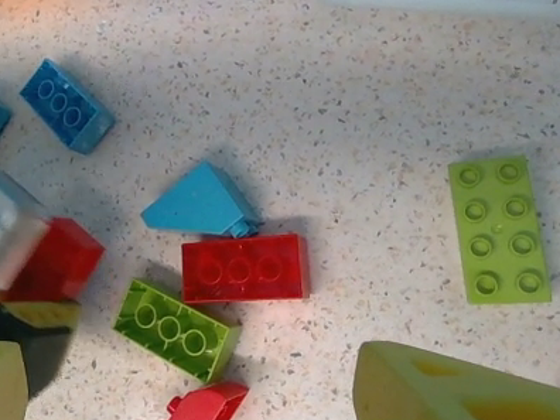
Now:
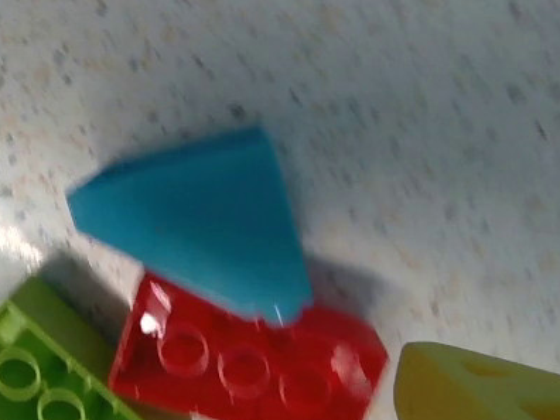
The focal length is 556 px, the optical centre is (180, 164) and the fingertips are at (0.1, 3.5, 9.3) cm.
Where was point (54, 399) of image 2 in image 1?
[164, 322]
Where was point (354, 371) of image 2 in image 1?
[286, 250]
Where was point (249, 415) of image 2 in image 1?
[249, 292]
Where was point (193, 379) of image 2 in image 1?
[217, 284]
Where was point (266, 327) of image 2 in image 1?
[240, 244]
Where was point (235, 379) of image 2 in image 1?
[236, 277]
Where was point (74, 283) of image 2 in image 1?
[166, 277]
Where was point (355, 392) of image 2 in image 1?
[291, 260]
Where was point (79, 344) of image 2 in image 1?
[169, 292]
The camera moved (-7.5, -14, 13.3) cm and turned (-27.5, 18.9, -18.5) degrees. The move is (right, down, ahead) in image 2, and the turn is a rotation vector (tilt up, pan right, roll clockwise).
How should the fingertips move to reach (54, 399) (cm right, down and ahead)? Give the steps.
Same point in image 1: (164, 322)
Lens distortion: small
Corrected for the turn = (164, 322) rotated by (27.5, -18.9, 18.5) degrees = (-36, 7)
Shift in y = 7 - 399 = -392 px
Pixels from centre = 7 - 164 = -157 px
Depth = (focal length × move down - pixels from centre × move ahead) / shift = (556 × (-14) - (-157) × 13.3) / (-392) = (-7784 - (-2088.1)) / (-392) = -5695.9 / (-392) = 14.5 cm
Right of the camera = (x - centre x) × depth / focal length = (54 - 180) × 14.5 / 556 = -3.3 cm
Down from the camera = (y - centre y) × depth / focal length = (399 - 164) × 14.5 / 556 = 6.1 cm
From the fingertips = (right, down, depth) - fingertips = (-3.3, 6.1, 14.5) - (0.1, 3.5, 9.3) = (-3.4, 2.6, 5.2) cm
Between the fingers? no
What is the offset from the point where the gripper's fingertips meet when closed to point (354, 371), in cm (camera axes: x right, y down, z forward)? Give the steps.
Same point in image 1: (286, 250)
Lens distortion: small
Corrected for the turn = (286, 250) rotated by (27.5, -18.9, 18.5) degrees = (112, -22)
Shift in y = -22 - 371 = -393 px
Pixels from centre = -22 - 164 = -186 px
Depth = (focal length × move down - pixels from centre × move ahead) / shift = (556 × (-14) - (-186) × 13.3) / (-393) = (-7784 - (-2473.8)) / (-393) = -5310.2 / (-393) = 13.5 cm
Right of the camera = (x - centre x) × depth / focal length = (354 - 180) × 13.5 / 556 = 4.2 cm
Down from the camera = (y - centre y) × depth / focal length = (371 - 164) × 13.5 / 556 = 5.0 cm
From the fingertips = (right, down, depth) - fingertips = (4.2, 5.0, 13.5) - (0.1, 3.5, 9.3) = (4.1, 1.5, 4.2) cm
Between the fingers? no
